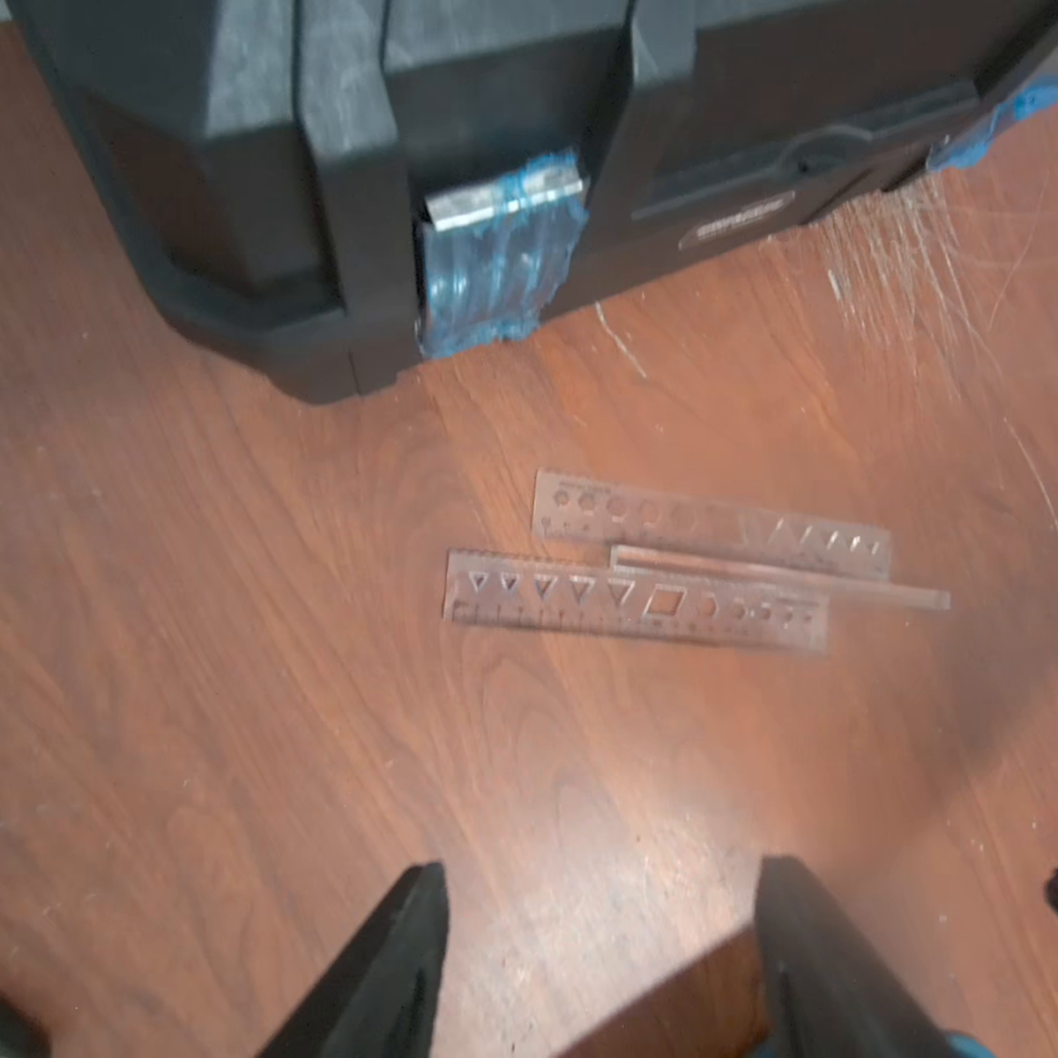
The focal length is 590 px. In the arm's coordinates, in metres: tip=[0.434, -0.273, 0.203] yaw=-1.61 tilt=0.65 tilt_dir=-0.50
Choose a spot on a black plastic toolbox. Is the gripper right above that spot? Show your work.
Black plastic toolbox: at (507, 139)
Going straight down, the gripper lands at: (481, 697)
Gap right in the picture ~ -0.012 m (measured parallel to the ground, though from here the point appears right of the landing spot)
Gap up in the picture ~ 0.146 m
Picture right, in the arm's axes = (cos(yaw), sin(yaw)) = (cos(-1.61), sin(-1.61)) = (-0.039, -0.999)
Picture up, in the arm's axes = (-sin(yaw), cos(yaw)) = (0.999, -0.039)
Move = gap right * picture right + gap up * picture up = -0.012 * (-0.039, -0.999) + 0.146 * (0.999, -0.039) = (0.146, 0.006) m
New position = tip + move = (0.434, -0.273) + (0.146, 0.006) = (0.580, -0.267) m
Length of the move = sqrt(0.146**2 + 0.006**2) = 0.146 m
Lined up (within 0.02 m)? 0.146 >= 0.02, so no
